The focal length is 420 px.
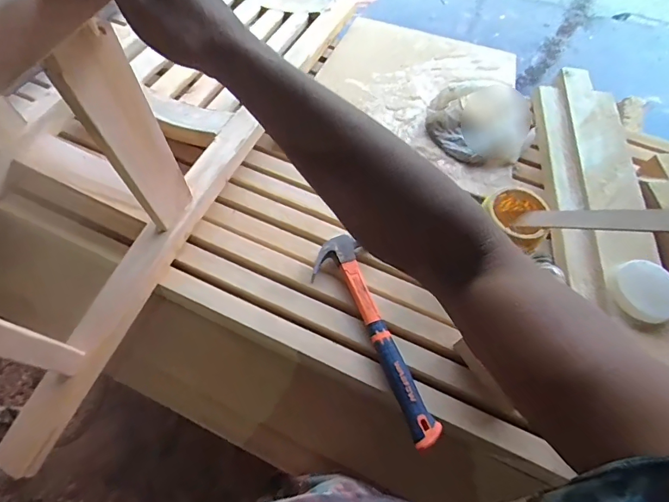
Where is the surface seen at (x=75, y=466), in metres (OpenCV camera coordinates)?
(-0.806, 0.668, 1.293)

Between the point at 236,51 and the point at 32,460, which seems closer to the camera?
the point at 236,51

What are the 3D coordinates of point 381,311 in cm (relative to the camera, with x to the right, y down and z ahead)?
(7.0, 9.2, 65.4)

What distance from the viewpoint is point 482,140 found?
821 mm

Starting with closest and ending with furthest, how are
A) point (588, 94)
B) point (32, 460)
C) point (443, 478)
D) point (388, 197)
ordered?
point (388, 197) < point (32, 460) < point (443, 478) < point (588, 94)

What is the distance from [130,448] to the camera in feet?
4.38

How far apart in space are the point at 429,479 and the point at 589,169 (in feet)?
1.89

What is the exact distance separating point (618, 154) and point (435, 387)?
0.53 m

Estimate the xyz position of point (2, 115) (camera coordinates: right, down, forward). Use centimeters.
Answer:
(-53.9, -22.0, 63.5)

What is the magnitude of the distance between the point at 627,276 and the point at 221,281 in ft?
1.95

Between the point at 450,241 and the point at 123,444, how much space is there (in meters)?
1.40

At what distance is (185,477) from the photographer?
1.38 m

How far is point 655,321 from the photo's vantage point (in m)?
0.62

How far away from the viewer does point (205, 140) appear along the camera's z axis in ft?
2.48

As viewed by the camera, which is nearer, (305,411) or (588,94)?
(305,411)

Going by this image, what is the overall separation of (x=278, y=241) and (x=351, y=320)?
0.19m

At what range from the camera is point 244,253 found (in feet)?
2.26

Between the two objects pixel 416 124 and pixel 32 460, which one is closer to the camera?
pixel 32 460

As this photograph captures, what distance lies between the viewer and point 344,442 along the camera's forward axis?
677 mm

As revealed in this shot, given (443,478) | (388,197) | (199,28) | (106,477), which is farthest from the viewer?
(106,477)

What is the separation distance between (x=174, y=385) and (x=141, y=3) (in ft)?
1.92

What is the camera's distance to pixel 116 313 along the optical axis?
23.93 inches

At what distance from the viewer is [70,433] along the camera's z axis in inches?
52.12
